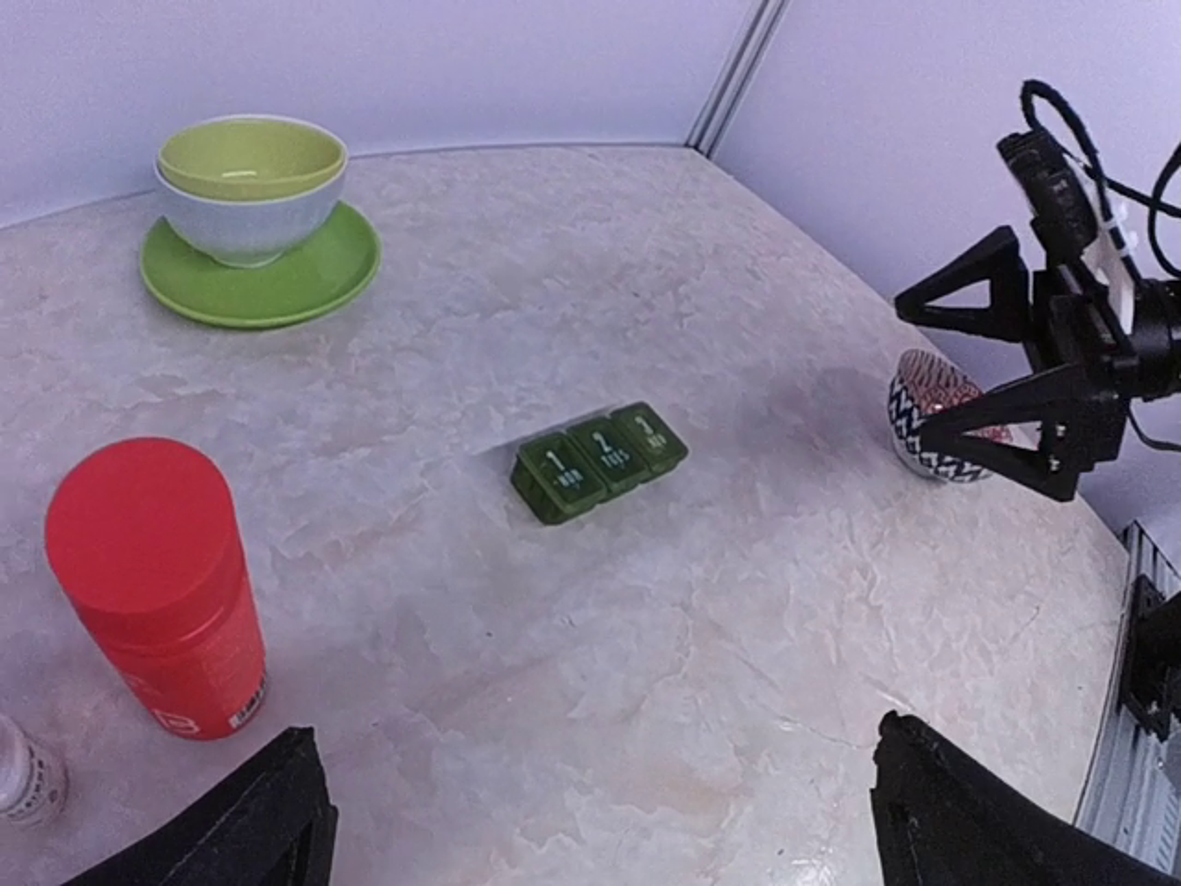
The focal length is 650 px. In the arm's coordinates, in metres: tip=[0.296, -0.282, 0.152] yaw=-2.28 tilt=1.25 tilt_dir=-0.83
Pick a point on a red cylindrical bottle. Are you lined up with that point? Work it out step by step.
Red cylindrical bottle: pixel (141, 525)
Where the gripper would land if it went straight down: (461, 867)
Error right in the image ≈ -0.101 m
Error up in the image ≈ 0.048 m
Image right, in the arm's axes = (cos(yaw), sin(yaw)) = (cos(-2.28), sin(-2.28)) = (-0.651, -0.759)
Image up, in the arm's axes = (-sin(yaw), cos(yaw)) = (0.759, -0.651)
Move = error right × image right + error up × image up = -0.101 × (-0.651, -0.759) + 0.048 × (0.759, -0.651) = (0.102, 0.045) m
New position = tip + move = (0.296, -0.282) + (0.102, 0.045) = (0.398, -0.237) m
Length of the move = √(0.102² + 0.045²) = 0.111 m
Lined up (within 0.02 m)? 0.111 ≥ 0.02, so no
